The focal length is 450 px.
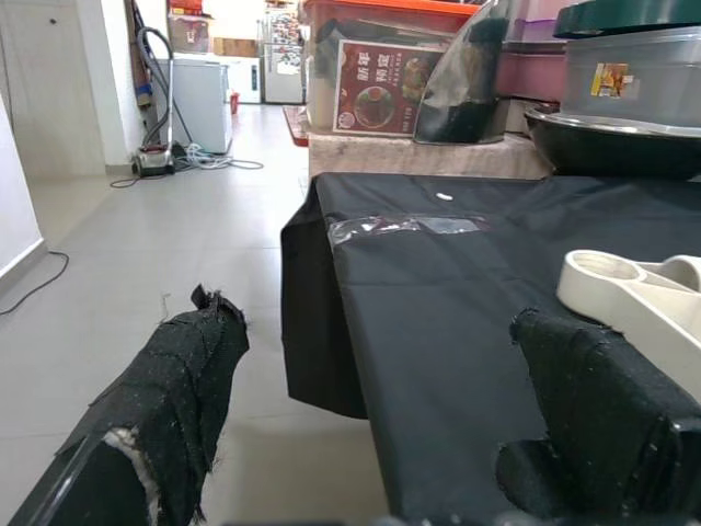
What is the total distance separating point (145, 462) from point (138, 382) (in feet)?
0.040

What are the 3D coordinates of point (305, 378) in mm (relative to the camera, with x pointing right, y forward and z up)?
(-98, 884, -222)

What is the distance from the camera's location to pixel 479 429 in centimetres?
23.2

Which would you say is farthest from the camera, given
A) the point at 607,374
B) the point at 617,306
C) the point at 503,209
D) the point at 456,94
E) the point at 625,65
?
the point at 456,94

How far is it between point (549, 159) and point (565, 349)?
33.17 inches

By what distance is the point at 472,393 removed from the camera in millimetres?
254

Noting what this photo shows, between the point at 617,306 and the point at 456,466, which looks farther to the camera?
the point at 617,306

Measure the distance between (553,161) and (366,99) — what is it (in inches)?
15.52

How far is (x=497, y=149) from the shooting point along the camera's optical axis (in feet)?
3.295

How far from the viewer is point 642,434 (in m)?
0.065

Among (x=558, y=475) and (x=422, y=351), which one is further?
(x=422, y=351)

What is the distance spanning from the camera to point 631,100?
735 millimetres

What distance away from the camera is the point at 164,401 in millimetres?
68

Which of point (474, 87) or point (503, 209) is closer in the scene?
point (503, 209)

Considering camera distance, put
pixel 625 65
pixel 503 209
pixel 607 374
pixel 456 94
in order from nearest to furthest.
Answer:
1. pixel 607 374
2. pixel 503 209
3. pixel 625 65
4. pixel 456 94

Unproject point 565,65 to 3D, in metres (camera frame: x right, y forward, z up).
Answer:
(0.400, 0.854, 0.380)

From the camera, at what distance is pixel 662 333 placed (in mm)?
257

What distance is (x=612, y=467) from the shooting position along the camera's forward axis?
0.231ft

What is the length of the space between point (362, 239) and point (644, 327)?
0.801ft

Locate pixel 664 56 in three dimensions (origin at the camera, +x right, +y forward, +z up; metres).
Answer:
(0.462, 0.674, 0.313)

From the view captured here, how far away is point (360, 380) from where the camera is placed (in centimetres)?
28.6

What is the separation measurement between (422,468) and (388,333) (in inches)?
4.38

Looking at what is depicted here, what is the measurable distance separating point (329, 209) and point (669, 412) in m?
0.485
